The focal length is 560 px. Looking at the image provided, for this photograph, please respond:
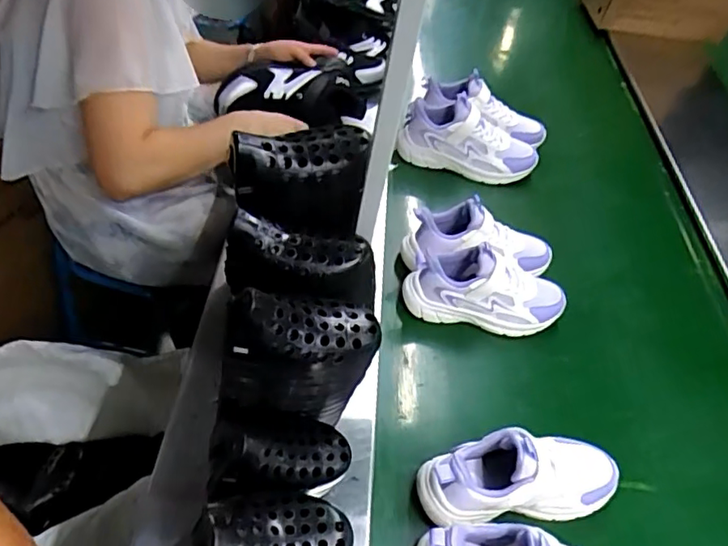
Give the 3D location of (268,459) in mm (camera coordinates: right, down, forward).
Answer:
(-87, 169, 507)

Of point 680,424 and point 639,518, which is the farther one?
point 680,424

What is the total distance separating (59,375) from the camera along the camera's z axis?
1066 millimetres

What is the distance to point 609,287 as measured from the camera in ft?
2.996

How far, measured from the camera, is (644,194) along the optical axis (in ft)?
3.541

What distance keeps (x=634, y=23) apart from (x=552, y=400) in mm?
1207

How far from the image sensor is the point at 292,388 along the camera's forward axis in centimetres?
52.7

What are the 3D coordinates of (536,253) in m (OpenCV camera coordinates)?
(0.267, -0.029, 0.880)

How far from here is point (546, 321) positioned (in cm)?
82.0

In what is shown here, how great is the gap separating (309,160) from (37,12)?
1.452 ft

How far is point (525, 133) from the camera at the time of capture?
3.534ft

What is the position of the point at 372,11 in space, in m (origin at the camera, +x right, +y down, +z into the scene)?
(0.018, -0.529, 1.142)

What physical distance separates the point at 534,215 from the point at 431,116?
0.890 feet

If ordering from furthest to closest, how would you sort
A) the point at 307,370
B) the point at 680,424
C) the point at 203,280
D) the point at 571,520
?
the point at 203,280, the point at 680,424, the point at 571,520, the point at 307,370

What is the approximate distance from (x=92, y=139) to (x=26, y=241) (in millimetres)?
601

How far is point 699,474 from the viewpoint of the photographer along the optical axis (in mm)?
716

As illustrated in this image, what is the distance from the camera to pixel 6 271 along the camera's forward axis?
3.957 feet

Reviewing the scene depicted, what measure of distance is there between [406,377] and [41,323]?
941 millimetres

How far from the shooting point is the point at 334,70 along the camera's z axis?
1.036m

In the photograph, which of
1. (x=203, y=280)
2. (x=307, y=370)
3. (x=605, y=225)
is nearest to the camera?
(x=307, y=370)

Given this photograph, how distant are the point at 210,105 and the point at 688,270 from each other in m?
1.011

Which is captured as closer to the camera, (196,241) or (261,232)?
(261,232)

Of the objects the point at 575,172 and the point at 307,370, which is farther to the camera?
the point at 575,172
